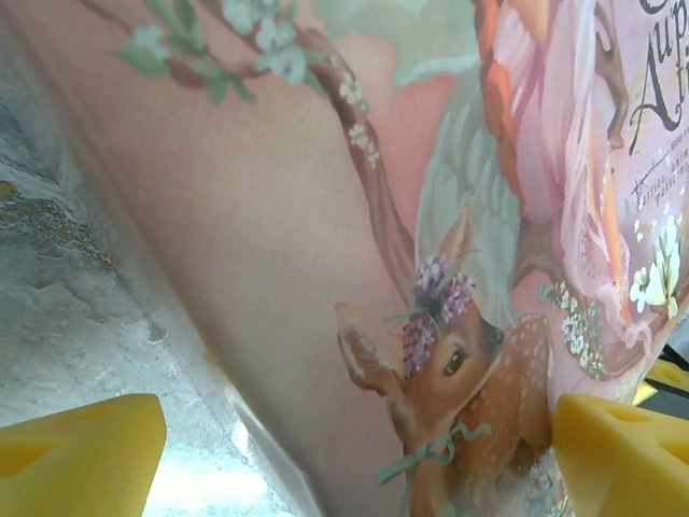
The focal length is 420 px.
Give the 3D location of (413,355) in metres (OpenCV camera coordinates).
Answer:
(0.012, 0.016, 0.071)

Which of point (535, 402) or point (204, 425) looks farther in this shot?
point (204, 425)

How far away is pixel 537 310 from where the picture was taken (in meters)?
0.086

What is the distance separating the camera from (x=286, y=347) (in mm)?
68

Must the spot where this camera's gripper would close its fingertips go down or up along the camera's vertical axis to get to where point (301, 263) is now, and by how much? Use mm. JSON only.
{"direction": "up", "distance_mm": 34}

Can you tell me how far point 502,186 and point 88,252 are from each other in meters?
0.099

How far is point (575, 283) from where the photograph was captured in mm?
93

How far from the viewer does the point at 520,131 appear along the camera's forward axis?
0.077 metres

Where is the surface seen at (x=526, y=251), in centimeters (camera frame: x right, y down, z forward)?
(3.6, -0.1, 8.2)

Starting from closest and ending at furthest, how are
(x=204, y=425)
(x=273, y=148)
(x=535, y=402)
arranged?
(x=273, y=148) → (x=535, y=402) → (x=204, y=425)

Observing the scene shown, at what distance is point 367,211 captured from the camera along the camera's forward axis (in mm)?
67

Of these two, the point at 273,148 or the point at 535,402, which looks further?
the point at 535,402

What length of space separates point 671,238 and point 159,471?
162 mm

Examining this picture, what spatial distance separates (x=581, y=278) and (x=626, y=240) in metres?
0.023

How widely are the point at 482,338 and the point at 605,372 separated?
51mm

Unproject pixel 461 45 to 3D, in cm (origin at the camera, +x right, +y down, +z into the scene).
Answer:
(1.9, -3.4, 6.7)

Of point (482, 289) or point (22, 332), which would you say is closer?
point (482, 289)

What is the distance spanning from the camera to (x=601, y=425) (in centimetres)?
7.5

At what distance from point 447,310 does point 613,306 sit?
5.9 cm

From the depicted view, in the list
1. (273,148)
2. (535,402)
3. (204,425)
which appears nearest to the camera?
(273,148)

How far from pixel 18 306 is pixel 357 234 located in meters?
0.087

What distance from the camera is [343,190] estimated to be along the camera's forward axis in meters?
0.065

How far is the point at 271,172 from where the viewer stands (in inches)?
2.47

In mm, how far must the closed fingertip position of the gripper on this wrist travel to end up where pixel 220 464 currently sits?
67

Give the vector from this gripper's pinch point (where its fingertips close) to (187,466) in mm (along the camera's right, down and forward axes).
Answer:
(-49, 29, 35)

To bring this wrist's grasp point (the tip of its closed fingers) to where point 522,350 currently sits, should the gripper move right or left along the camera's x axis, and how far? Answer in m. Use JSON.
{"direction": "right", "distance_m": 0.034}

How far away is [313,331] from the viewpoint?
0.221ft
